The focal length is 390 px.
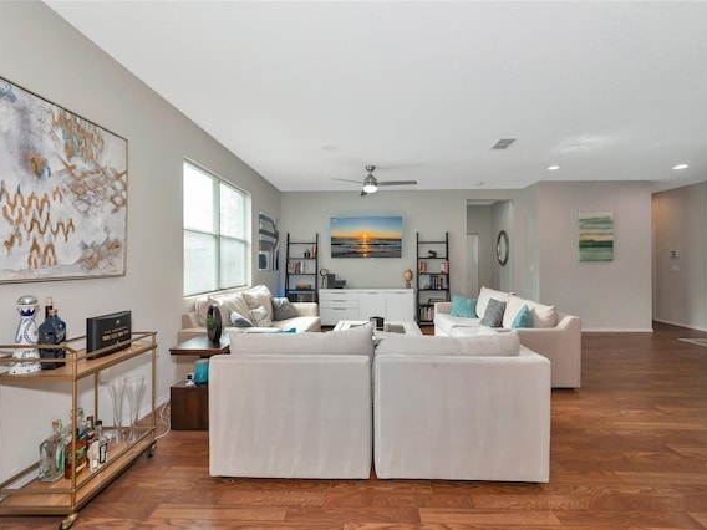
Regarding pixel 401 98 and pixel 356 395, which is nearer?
pixel 356 395

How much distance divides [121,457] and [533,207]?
7398 millimetres

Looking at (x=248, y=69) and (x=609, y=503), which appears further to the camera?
(x=248, y=69)

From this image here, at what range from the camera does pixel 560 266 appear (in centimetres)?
721

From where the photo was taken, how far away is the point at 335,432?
7.44ft

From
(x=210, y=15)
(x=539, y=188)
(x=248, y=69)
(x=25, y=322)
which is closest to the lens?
(x=25, y=322)

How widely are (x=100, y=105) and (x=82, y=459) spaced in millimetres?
2304

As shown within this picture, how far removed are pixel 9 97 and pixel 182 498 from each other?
2.32m

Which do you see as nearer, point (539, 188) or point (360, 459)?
point (360, 459)

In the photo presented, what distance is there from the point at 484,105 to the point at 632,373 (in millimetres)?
3521

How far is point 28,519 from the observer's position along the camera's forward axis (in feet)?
6.54

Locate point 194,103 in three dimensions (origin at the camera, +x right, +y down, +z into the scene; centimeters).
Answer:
(-147, -149, 367)

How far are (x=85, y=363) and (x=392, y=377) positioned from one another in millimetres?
1657

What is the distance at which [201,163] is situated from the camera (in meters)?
4.40

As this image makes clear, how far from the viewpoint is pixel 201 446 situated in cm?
284

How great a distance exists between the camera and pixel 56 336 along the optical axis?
82.3 inches

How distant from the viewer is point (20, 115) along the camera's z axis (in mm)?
2138

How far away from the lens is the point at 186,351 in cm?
301

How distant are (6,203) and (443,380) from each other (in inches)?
98.3

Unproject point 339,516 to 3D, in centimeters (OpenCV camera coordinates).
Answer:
(-7, 129, 201)

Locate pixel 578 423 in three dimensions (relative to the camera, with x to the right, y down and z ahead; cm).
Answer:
(182, 129, 314)

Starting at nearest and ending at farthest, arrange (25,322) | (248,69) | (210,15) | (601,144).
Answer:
(25,322), (210,15), (248,69), (601,144)

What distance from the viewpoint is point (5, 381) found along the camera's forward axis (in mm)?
1909
